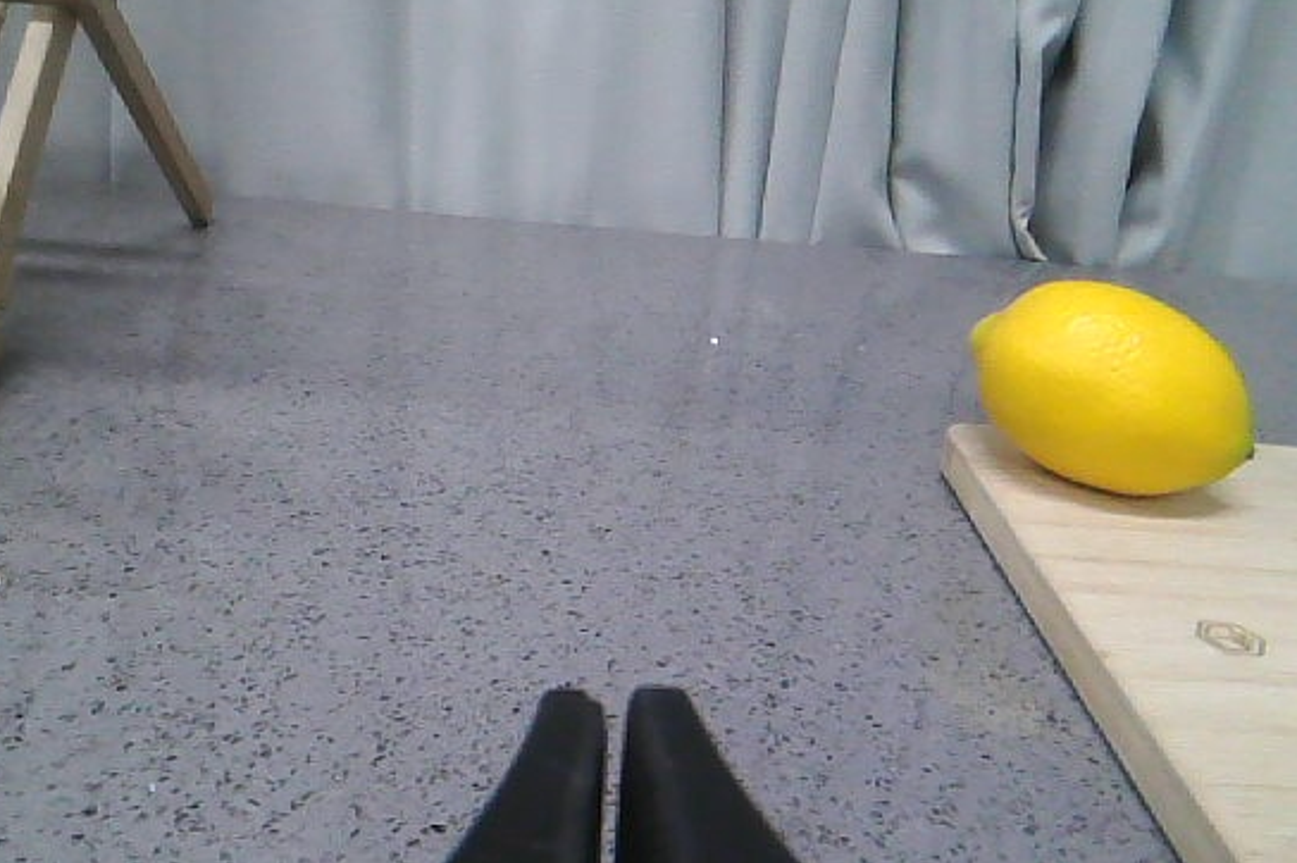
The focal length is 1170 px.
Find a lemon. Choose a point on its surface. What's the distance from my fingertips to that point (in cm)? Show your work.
Where the fingertips would meet: at (612, 772), depth ≈ 11.6 cm
Lemon: at (1112, 387), depth ≈ 36.3 cm
Ahead = object depth − fingertip depth = 36.3 − 11.6 = 24.7 cm
Right of the fingertips ≈ 15.2 cm
Down from the fingertips ≈ -4.9 cm
Straight-line distance = √(ahead² + right² + down²) = √(24.7² + 15.2² + (-4.9)²) = 29.4 cm
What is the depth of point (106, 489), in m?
0.377
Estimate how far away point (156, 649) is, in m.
0.304
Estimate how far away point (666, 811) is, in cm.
9.0
